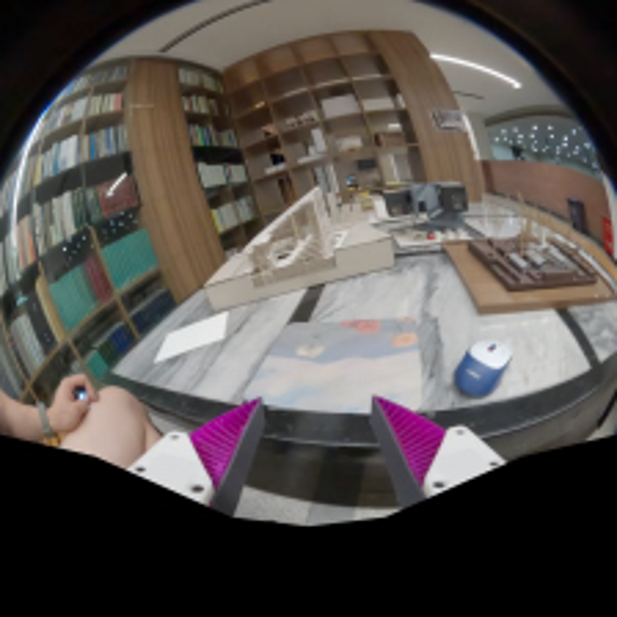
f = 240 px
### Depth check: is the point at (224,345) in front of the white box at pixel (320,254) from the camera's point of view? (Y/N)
Y

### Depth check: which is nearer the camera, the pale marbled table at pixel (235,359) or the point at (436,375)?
point at (436,375)

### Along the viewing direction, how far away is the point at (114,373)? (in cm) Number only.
49

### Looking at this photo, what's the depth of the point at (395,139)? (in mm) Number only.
2452

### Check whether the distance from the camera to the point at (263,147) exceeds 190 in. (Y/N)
N

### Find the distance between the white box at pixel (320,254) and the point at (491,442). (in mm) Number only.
566

